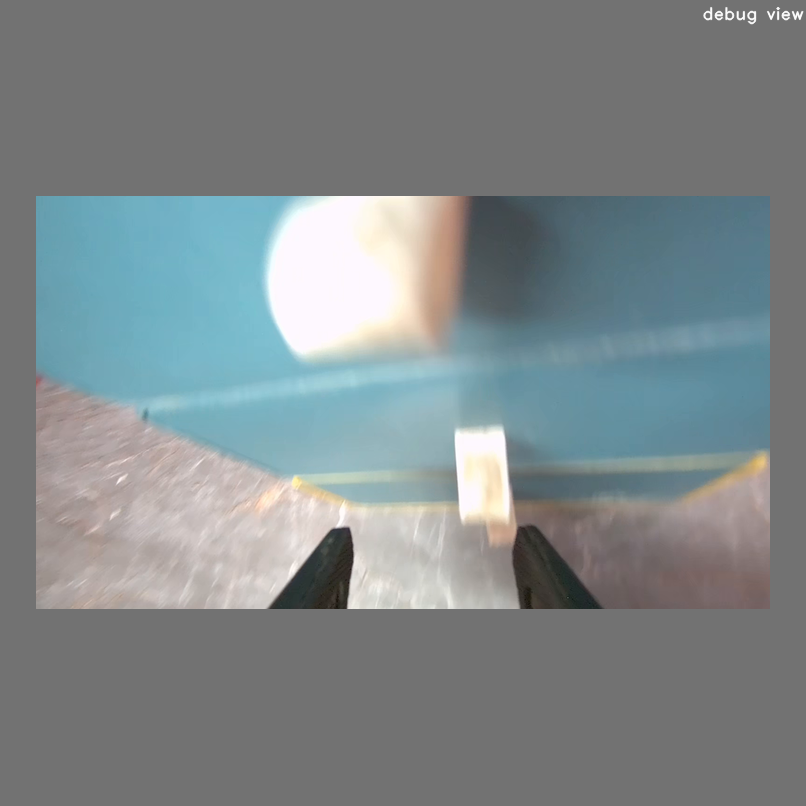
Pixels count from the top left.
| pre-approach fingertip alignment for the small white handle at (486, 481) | Right 1.5 centimetres, up 2.4 centimetres. |
